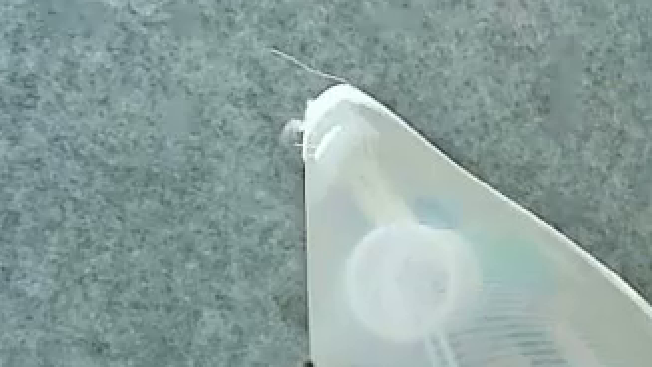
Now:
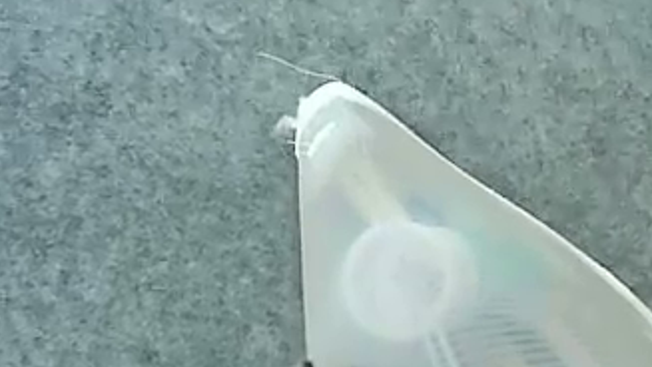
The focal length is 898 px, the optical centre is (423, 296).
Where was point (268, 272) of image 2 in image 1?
[214, 255]
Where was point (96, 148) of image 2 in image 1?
[27, 141]
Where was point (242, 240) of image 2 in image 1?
[184, 225]
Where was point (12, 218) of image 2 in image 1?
out of view
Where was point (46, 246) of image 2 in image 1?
out of view
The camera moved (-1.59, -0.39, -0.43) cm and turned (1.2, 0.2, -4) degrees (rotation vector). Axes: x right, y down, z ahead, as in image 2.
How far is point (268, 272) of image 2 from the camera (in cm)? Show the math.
Match in image 1: (214, 255)
Lens distortion: small
Without the rotation = (214, 255) rotated by (-1.2, -0.2, 4) degrees = (214, 259)
Parallax in x = 214 - 268 = -54 px
Pixels from centre = 214 - 423 = -209 px
Depth = (focal length * move right - pixels from centre * move ahead) / parallax = (898 * (-1.59) - (-209) * (-0.43)) / (-54) = (-1427.82 - 89.87) / (-54) = -1517.69 / (-54) = 28.1 cm
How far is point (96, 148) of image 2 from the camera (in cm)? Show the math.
Match in image 1: (27, 141)
Lens distortion: small
Without the rotation = (27, 141) rotated by (-1.2, -0.2, 4) degrees = (36, 133)
Parallax in x = 36 - 96 = -60 px
Pixels from centre = 36 - 423 = -387 px
Depth = (focal length * move right - pixels from centre * move ahead) / parallax = (898 * (-1.59) - (-387) * (-0.43)) / (-60) = (-1427.82 - 166.41) / (-60) = -1594.23 / (-60) = 26.6 cm
